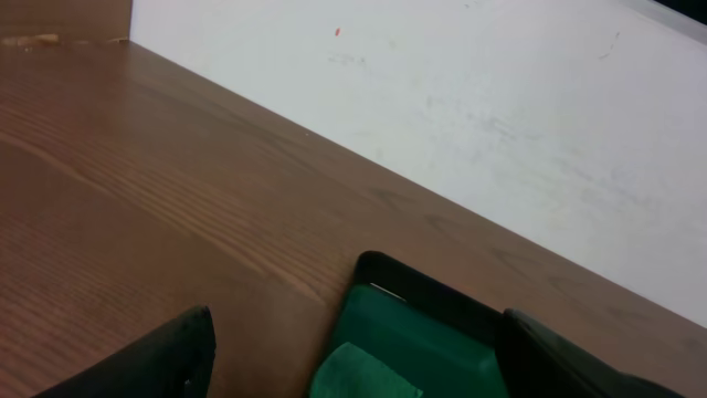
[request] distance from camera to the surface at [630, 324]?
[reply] approx. 50.5 cm
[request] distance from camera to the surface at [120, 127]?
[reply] approx. 41.2 cm
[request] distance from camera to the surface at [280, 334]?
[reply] approx. 27.7 cm
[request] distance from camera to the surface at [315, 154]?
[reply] approx. 55.2 cm
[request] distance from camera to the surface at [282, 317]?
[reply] approx. 28.9 cm
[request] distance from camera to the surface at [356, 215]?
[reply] approx. 45.8 cm
